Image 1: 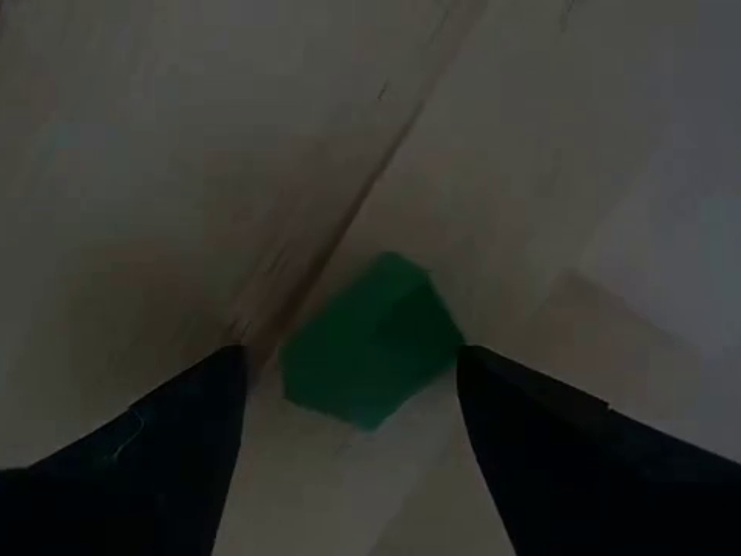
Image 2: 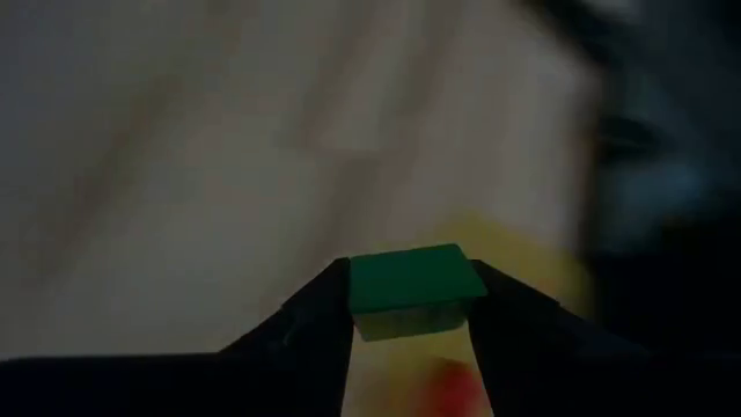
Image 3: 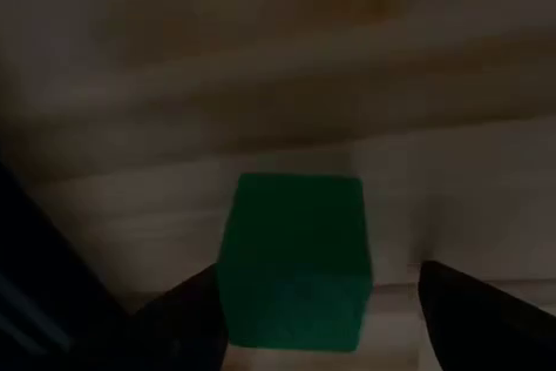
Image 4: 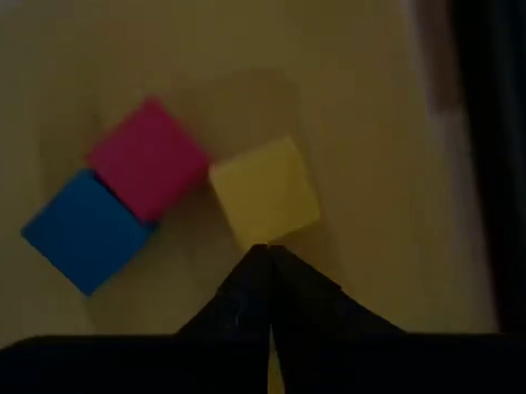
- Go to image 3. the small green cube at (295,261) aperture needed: 29 mm
